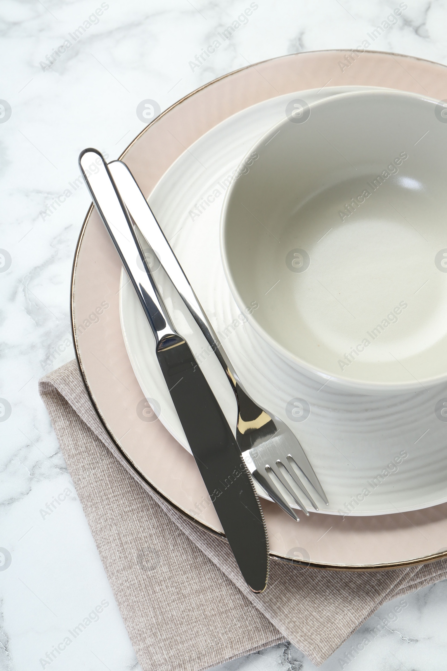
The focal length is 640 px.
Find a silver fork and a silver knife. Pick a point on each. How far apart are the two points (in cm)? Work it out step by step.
Silver fork: pixel (253, 421), depth ≈ 30.0 cm
Silver knife: pixel (190, 394), depth ≈ 30.5 cm
Offset across the image ≈ 3.2 cm
Depth offset = 30.5 − 30.0 = 0.5 cm
Total distance = √(offset across the image² + depth offset²) = √(3.2² + 0.5²) = 3.2 cm
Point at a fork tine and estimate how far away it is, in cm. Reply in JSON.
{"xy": [287, 486], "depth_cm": 29.2}
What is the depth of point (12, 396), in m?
0.425
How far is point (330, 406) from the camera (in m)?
0.303
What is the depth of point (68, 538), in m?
0.398
